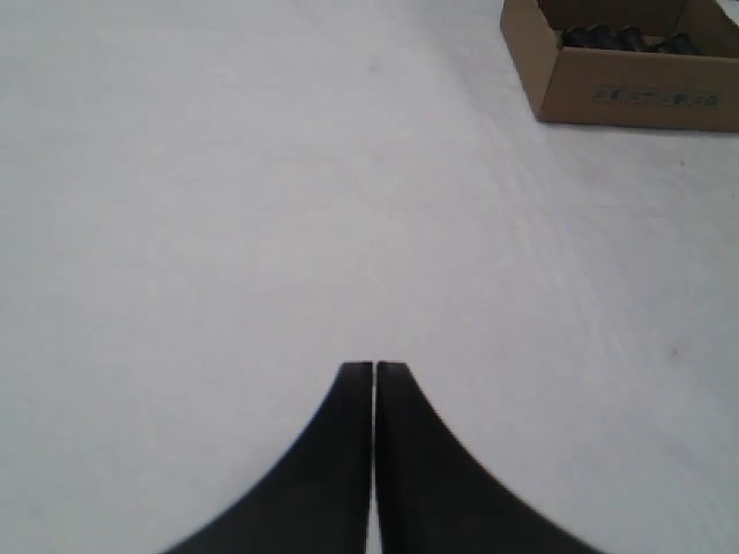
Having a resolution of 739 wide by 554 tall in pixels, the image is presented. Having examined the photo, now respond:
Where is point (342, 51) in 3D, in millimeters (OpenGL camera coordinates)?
(-25, 178, -506)

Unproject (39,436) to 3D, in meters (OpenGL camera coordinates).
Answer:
(-0.143, -0.080, -0.248)

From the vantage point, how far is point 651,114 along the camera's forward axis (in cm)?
42.3

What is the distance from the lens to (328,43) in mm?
515

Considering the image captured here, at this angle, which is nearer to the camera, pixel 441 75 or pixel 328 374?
pixel 328 374

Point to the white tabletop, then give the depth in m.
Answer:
[231,207], 0.353 m

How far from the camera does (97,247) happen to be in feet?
1.068

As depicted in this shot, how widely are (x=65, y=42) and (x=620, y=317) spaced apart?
0.481m

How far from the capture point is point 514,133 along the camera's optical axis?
42.0cm

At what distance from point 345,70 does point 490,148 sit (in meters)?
0.152

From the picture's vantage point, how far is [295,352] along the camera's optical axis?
0.279 m

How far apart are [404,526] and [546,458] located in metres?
0.201

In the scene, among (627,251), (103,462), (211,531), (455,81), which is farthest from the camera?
(455,81)

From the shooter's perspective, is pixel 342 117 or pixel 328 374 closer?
pixel 328 374

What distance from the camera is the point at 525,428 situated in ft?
0.832

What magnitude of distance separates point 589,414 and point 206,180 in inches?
10.30

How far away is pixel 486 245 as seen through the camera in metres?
0.336

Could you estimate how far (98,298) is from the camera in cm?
30.1
